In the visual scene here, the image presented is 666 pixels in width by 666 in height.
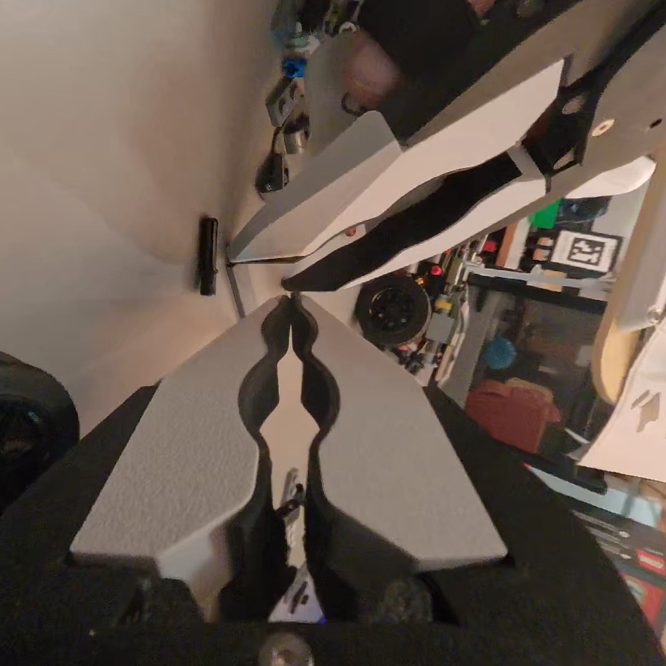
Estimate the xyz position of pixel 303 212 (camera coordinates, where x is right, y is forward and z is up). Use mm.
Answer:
(-10, 136, 35)

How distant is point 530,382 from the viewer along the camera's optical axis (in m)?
1.355

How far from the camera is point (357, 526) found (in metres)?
0.068

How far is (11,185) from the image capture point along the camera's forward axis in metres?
0.085

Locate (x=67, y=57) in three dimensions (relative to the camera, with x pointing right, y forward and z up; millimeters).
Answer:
(-54, 89, 55)

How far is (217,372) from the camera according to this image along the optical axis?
0.316 feet

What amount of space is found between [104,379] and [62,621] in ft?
0.246

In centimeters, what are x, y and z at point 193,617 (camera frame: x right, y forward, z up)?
(-1.7, 5.4, -3.5)

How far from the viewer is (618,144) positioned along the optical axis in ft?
0.515

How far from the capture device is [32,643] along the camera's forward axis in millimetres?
50

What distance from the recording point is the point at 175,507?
0.220 feet

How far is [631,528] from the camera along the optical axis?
17.98 inches

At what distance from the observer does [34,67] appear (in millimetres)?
84
